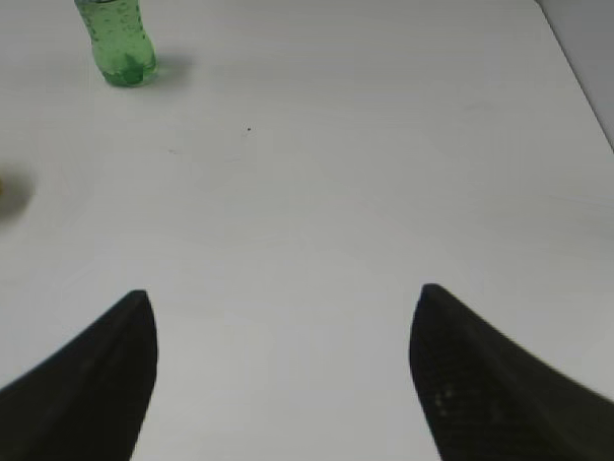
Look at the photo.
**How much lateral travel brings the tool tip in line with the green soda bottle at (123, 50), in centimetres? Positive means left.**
14.9

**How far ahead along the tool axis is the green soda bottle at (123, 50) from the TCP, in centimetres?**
41.1

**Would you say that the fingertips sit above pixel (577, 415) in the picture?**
yes

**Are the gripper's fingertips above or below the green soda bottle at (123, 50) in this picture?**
below

